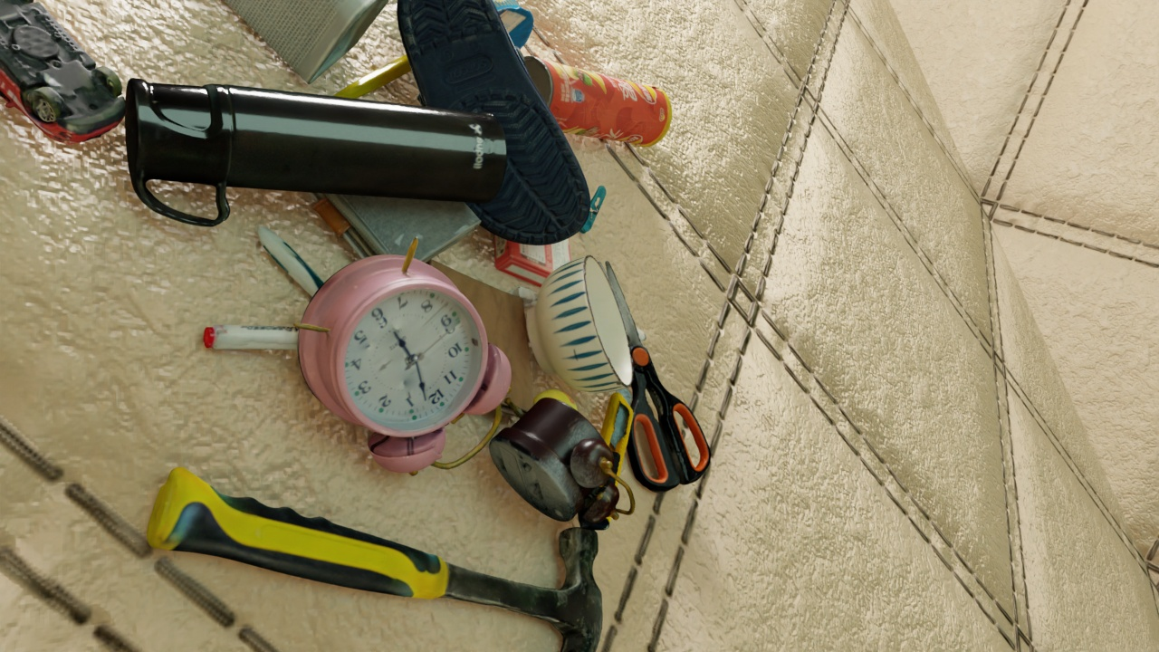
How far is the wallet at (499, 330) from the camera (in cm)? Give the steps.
Edges: (444, 264), (527, 409)
Real span across the line of sight ≈ 13.1 cm
Span in the image = √((527 − 444)² + (409 − 264)²) = 167 px
Focal length ≈ 830 px
Depth = focal length × real span ÷ span in the image = 830 × 13.1 ÷ 167 = 65.1 cm
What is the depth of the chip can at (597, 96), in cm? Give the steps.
Edges: (532, 81), (672, 116)
Real span across the line of sight ≈ 15.6 cm
Span in the image = √((672 − 532)² + (116 − 81)²) = 144 px
Depth = focal length × real span ÷ span in the image = 830 × 15.6 ÷ 144 = 89.9 cm
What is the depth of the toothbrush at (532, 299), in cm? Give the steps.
Edges: (511, 291), (643, 339)
Real span across the line of sight ≈ 13.2 cm
Span in the image = √((643 − 511)² + (339 − 291)²) = 140 px
Depth = focal length × real span ÷ span in the image = 830 × 13.2 ÷ 140 = 78.3 cm
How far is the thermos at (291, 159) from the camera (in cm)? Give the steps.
Edges: (125, 150), (505, 171)
Real span across the line of sight ≈ 26.1 cm
Span in the image = √((505 − 125)² + (171 − 150)²) = 381 px
Depth = focal length × real span ÷ span in the image = 830 × 26.1 ÷ 381 = 56.9 cm
